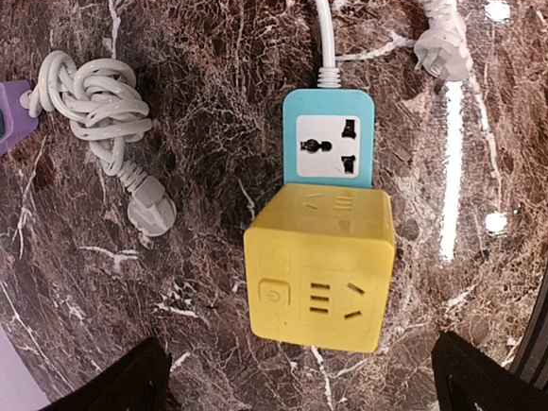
Query: Forward gap along the gripper's axis between gripper tips and the purple power strip? Use a full sentence.
Result: The remaining forward travel before the fingers are even with the purple power strip is 14.3 cm.
Query: Is the blue extension socket left or right of the gripper, and by how much? Use a full sentence.
Result: The sideways correction needed to align the end effector with the blue extension socket is 1.5 cm to the right.
Query: How far forward of the tool tip is the blue extension socket, along the tool axis? Use a full sentence.
Result: In the pointing direction, the distance still to close between the jaws and the blue extension socket is 10.5 cm.
Query: is the purple power strip left of the jaws
Result: yep
Query: Given the wrist camera frame, should the end effector be moved up or down to point directly at the blue extension socket? Use a full sentence.
Result: Judging by the wrist camera, the tool tip reaches alignment with the blue extension socket by moving up.
